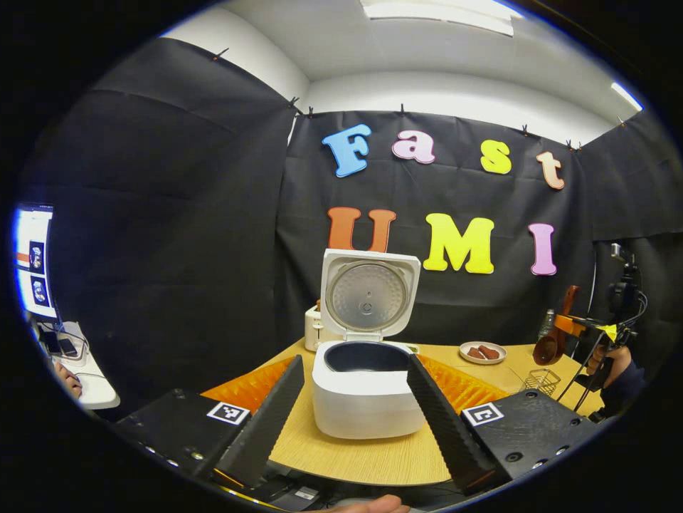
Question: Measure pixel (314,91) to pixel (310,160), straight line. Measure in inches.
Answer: 35 inches

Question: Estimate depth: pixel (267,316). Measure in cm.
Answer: 102 centimeters

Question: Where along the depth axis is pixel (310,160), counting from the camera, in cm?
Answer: 110 centimeters

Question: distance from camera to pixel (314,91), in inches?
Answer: 51 inches

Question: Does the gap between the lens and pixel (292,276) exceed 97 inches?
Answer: no

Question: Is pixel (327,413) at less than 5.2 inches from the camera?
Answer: no

